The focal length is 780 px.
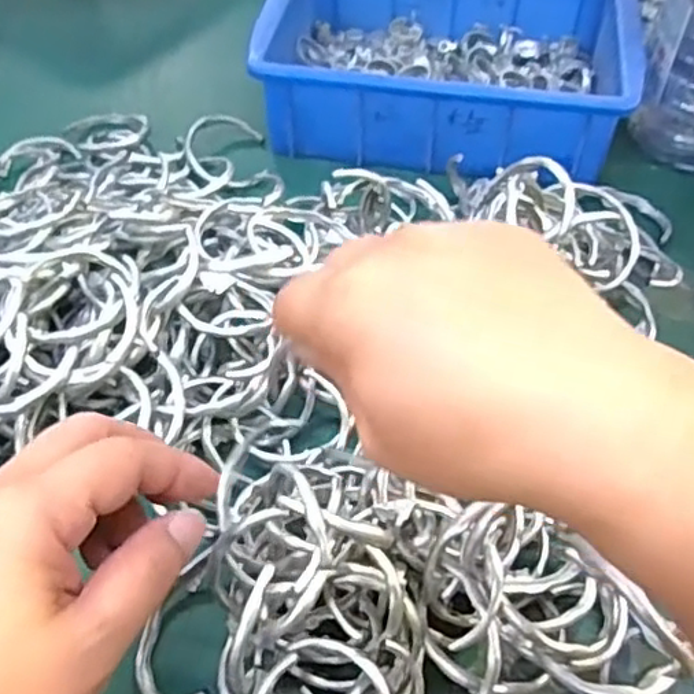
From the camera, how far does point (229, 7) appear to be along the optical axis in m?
0.661

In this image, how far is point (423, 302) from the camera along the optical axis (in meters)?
0.191

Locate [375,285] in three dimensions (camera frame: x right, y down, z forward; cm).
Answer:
(0.7, -1.5, 19.5)

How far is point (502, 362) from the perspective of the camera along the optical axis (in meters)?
0.183

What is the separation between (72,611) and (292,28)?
0.437 metres

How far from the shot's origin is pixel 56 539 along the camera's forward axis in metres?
0.228

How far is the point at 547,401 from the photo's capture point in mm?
180

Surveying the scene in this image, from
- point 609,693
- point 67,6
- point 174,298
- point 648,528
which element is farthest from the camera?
point 67,6

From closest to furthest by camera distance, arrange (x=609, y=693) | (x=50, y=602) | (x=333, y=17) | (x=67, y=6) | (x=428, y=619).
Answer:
(x=50, y=602) → (x=609, y=693) → (x=428, y=619) → (x=333, y=17) → (x=67, y=6)

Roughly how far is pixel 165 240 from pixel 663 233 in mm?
295

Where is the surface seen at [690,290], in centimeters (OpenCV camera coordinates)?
(20.0, -3.3, 45.3)

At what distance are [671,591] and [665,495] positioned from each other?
0.079 ft

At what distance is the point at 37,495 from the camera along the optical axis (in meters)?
0.229

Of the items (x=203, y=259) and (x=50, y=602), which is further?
(x=203, y=259)

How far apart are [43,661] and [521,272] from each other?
0.548ft

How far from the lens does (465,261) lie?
0.199 meters

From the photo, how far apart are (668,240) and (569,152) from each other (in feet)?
0.266

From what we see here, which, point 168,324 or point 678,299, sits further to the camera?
point 678,299

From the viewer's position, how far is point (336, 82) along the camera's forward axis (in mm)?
473

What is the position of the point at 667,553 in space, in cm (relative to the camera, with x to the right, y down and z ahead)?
(7.1, 4.6, 17.4)

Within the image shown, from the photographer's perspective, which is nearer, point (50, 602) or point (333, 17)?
point (50, 602)

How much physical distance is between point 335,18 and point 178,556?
484 millimetres

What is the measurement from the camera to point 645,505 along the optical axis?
6.84 inches
